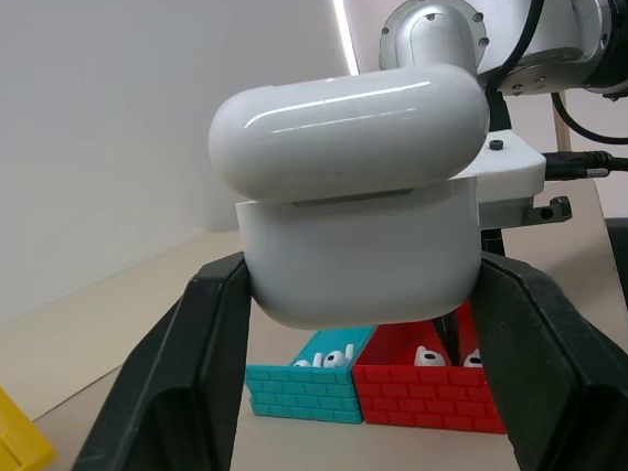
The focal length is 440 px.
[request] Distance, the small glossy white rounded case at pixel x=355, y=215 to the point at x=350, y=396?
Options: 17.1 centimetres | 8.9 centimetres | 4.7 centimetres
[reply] 17.1 centimetres
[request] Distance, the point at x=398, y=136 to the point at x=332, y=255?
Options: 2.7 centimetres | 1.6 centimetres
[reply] 2.7 centimetres
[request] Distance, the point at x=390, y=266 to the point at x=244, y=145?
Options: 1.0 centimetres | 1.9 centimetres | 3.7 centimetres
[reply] 3.7 centimetres
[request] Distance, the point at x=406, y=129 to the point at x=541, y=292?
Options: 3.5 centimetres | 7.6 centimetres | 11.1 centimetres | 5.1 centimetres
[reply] 3.5 centimetres
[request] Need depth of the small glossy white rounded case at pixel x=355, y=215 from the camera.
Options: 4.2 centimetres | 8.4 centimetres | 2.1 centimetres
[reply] 8.4 centimetres
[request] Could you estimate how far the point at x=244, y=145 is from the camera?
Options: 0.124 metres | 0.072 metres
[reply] 0.072 metres
